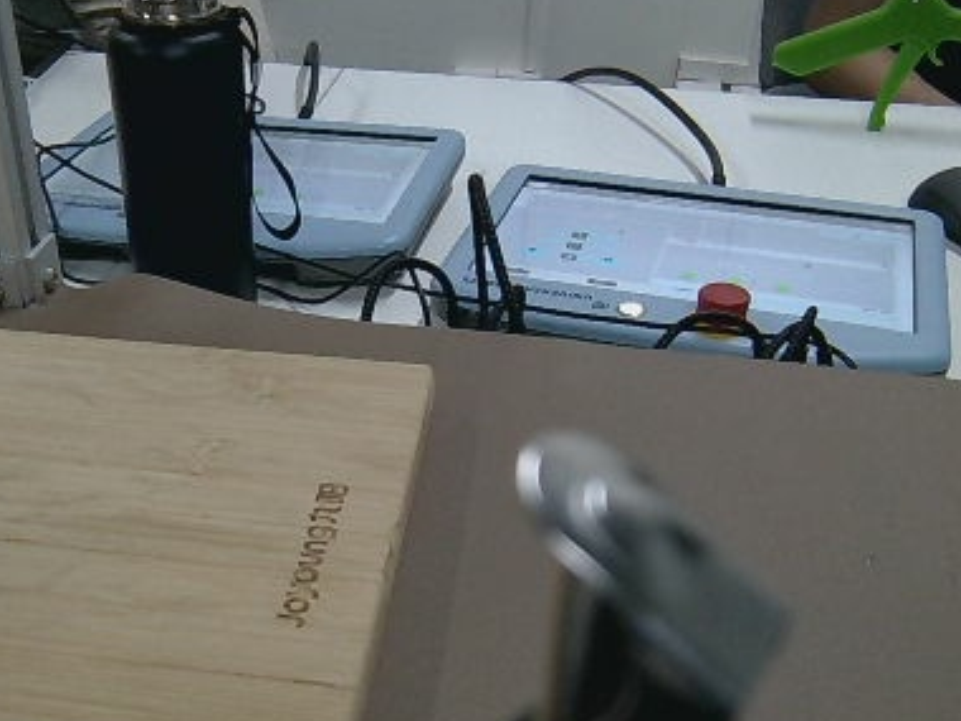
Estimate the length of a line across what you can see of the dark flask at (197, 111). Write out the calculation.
Physical size ≈ 6.8 cm
Endpoints: (115, 115), (246, 109)
Apparent size = sqrt((246 - 115)^2 + (115 - 109)^2) = 131 px
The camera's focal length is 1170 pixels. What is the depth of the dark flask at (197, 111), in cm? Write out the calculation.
Distance = focal length * physical size / apparent size = 1170 * 6.8 / 131 = 60.7 cm
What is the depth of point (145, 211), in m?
0.635
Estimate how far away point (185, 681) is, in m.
0.318
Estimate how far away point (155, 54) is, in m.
0.585
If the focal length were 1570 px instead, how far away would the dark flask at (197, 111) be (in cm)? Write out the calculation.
Distance = focal length * physical size / apparent size = 1570 * 6.8 / 131 = 81.5 cm
